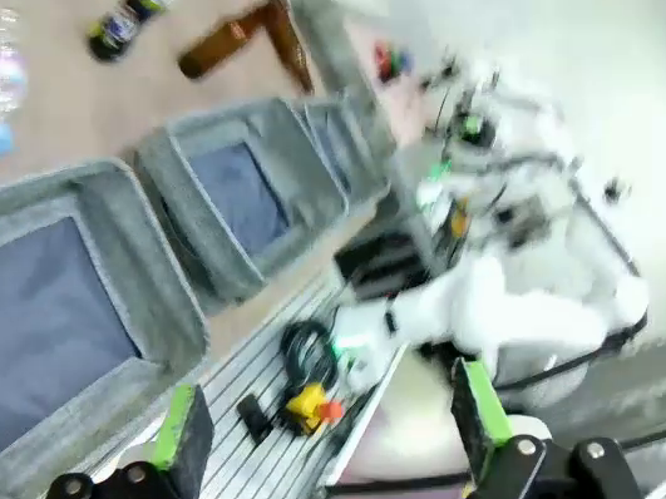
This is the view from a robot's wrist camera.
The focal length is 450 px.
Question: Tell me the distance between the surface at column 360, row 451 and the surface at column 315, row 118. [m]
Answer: The distance from the surface at column 360, row 451 to the surface at column 315, row 118 is 0.722m.

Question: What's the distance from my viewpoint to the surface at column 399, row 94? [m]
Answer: The range from the camera to the surface at column 399, row 94 is 2.112m.

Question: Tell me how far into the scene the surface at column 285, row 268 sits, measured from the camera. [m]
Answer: The surface at column 285, row 268 has a depth from the camera of 0.537m.

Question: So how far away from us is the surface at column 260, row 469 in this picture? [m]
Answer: From the lens, the surface at column 260, row 469 is about 0.707m away.

